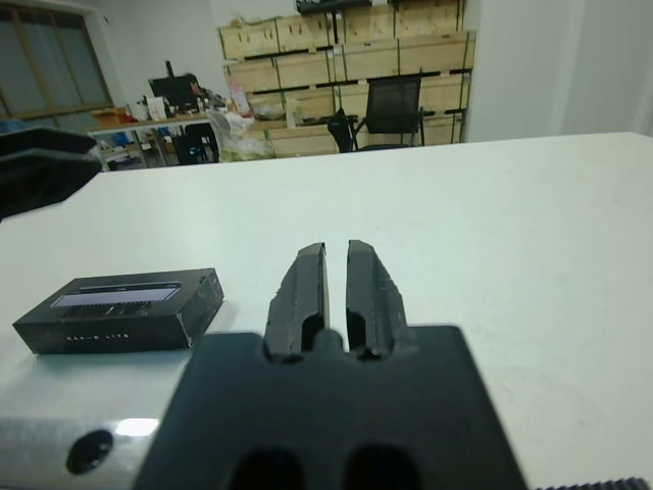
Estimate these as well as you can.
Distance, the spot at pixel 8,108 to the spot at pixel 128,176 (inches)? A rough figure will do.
218 inches
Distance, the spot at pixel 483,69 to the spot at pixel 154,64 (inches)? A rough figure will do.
208 inches
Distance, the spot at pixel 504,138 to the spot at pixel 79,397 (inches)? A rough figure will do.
112 inches
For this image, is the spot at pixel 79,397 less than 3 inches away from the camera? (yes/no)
no
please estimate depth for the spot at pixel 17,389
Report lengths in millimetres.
170 millimetres
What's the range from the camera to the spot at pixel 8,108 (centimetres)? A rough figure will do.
395 centimetres
